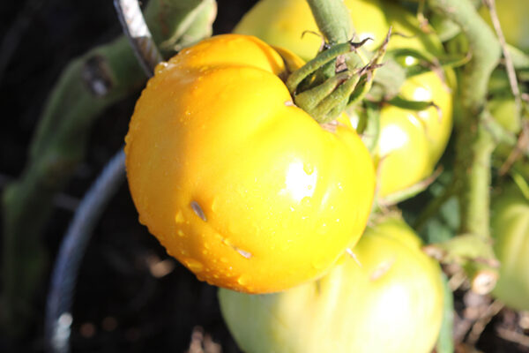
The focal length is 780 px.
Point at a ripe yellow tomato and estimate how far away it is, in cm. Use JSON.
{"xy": [243, 170], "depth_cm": 22.1}
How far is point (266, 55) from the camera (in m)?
0.25
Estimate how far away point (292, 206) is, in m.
0.22
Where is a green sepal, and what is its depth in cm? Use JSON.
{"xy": [412, 104], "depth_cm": 28.7}
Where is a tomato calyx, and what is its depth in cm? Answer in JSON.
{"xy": [334, 79], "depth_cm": 22.2}
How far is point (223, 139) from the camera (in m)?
0.22
